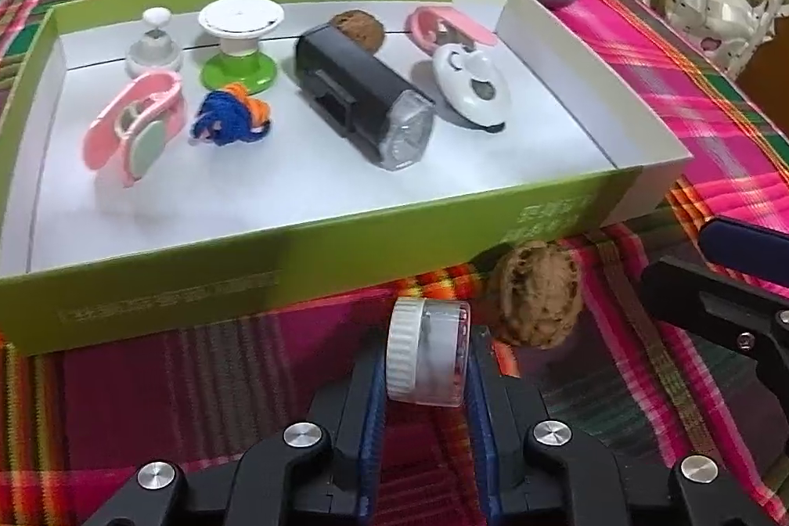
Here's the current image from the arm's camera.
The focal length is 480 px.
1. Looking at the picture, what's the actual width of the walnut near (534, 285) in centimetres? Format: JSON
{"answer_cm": 2.6}
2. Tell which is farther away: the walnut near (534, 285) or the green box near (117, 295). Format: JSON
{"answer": "walnut"}
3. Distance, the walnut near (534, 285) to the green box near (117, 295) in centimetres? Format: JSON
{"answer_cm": 10.7}
